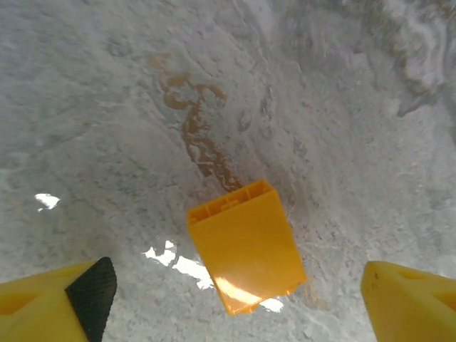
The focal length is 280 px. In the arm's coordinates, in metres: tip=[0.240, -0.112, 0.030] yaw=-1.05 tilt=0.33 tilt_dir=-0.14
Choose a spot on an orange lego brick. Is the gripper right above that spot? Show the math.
Orange lego brick: pixel (241, 234)
Going straight down, the gripper lands at: (234, 274)
Error right in the image ≈ 0.002 m
Error up in the image ≈ 0.014 m
Image right, in the arm's axes = (cos(yaw), sin(yaw)) = (cos(-1.05), sin(-1.05)) = (0.498, -0.867)
Image up, in the arm's axes = (-sin(yaw), cos(yaw)) = (0.867, 0.498)
Move = error right × image right + error up × image up = 0.002 × (0.498, -0.867) + 0.014 × (0.867, 0.498) = (0.013, 0.005) m
Target = tip + move = (0.240, -0.112) + (0.013, 0.005) = (0.253, -0.107) m
Distance to move = √(0.013² + 0.005²) = 0.014 m
Lined up (within 0.02 m)? 0.014 < 0.02, so yes
